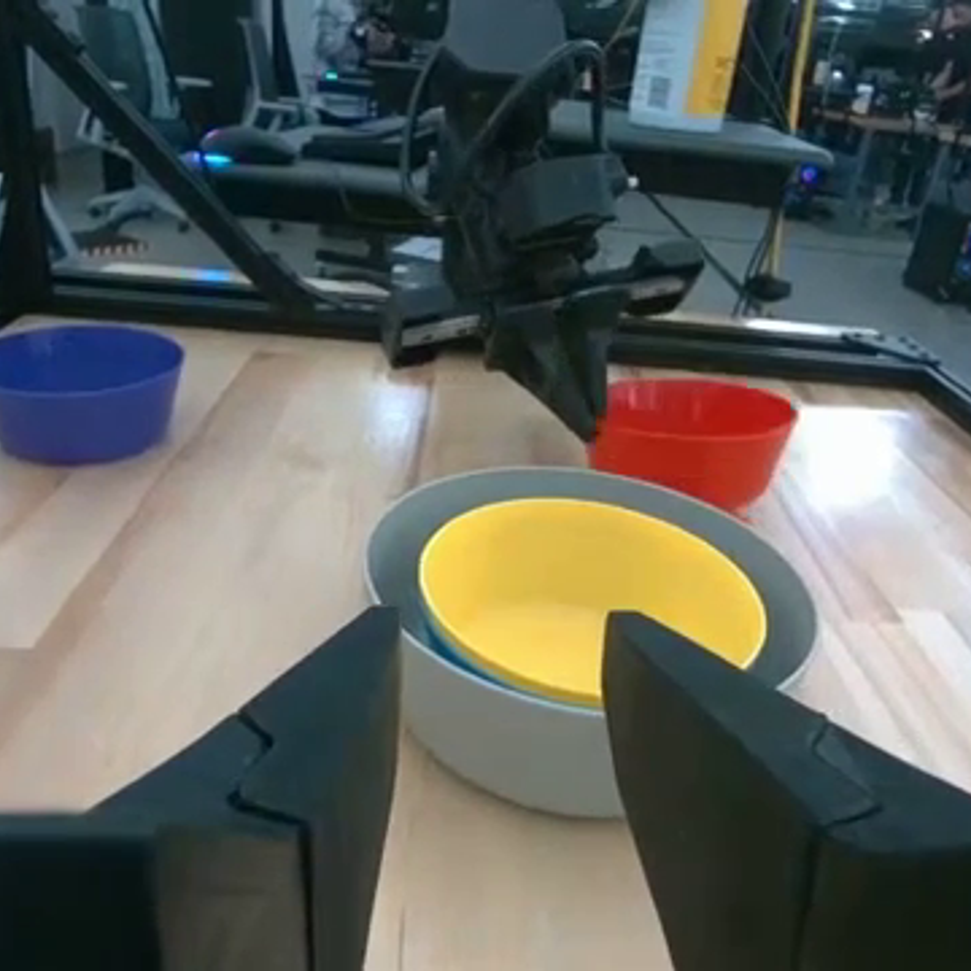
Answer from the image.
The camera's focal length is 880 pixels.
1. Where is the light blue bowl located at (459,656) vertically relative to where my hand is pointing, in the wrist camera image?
Looks like 8.7 cm down.
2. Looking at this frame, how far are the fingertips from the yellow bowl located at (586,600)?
It's 25.4 cm.
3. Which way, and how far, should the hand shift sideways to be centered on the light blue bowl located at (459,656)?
From here, 0.4 cm to the left.
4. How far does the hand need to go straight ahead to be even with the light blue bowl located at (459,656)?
13.9 cm.
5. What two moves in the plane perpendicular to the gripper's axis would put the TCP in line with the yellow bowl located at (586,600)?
You'd move 5.0 cm to the right and 11.2 cm down.
